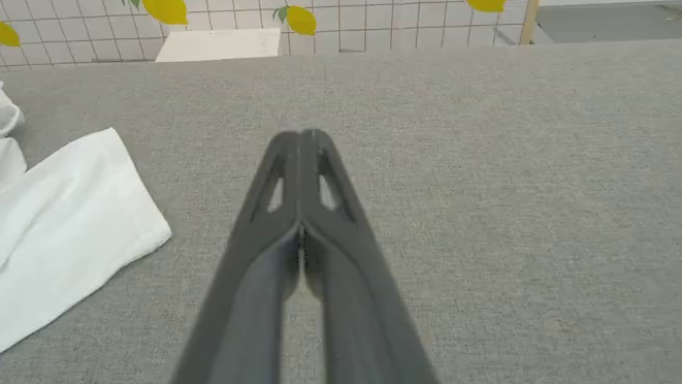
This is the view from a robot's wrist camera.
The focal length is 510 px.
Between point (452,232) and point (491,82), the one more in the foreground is point (452,232).
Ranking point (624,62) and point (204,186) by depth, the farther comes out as point (624,62).
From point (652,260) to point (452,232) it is 4 in.
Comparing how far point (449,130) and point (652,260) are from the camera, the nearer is point (652,260).
